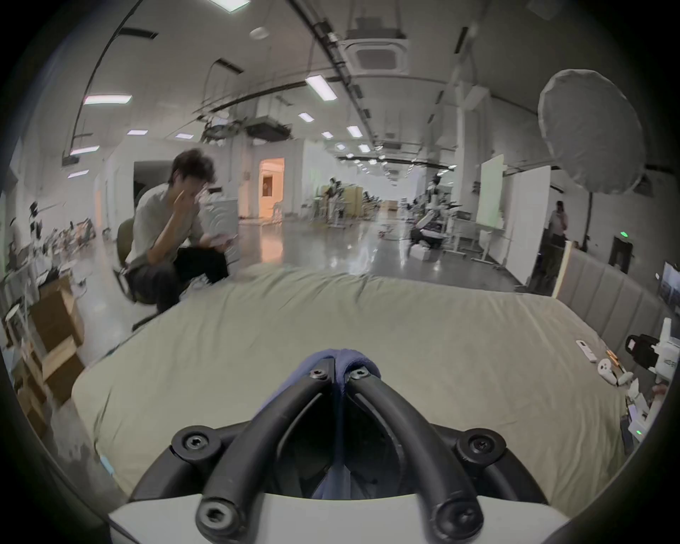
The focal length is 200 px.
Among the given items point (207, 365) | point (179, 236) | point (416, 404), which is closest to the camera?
point (416, 404)

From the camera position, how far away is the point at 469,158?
171.23 inches

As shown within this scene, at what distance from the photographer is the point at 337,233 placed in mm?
4880

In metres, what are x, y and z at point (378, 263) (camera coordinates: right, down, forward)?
(0.561, -0.137, 2.941)

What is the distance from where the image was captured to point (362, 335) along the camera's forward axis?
0.603m

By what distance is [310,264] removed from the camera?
2.859 m

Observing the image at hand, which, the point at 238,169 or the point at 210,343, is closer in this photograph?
the point at 210,343

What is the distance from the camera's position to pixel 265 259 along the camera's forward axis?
2.960 meters

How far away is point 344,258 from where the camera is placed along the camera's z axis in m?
3.186

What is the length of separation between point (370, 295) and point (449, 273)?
2.314m

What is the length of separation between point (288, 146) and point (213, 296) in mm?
7214

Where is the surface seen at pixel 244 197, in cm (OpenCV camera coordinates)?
(-351.5, -277.1, 654.7)

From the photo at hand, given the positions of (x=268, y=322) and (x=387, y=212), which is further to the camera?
(x=387, y=212)

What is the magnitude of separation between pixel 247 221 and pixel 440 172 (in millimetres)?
6948

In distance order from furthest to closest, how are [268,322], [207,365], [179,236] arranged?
1. [179,236]
2. [268,322]
3. [207,365]

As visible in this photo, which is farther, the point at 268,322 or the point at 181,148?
the point at 181,148

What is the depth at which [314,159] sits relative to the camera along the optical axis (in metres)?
6.719

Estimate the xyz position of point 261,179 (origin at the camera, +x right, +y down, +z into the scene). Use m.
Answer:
(-2.920, -3.483, 6.637)

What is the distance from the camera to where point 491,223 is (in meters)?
3.103

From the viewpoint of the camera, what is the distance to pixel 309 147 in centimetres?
625.7

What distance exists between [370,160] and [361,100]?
2.280 metres

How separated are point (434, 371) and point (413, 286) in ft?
1.852

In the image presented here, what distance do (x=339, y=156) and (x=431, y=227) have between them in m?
5.186
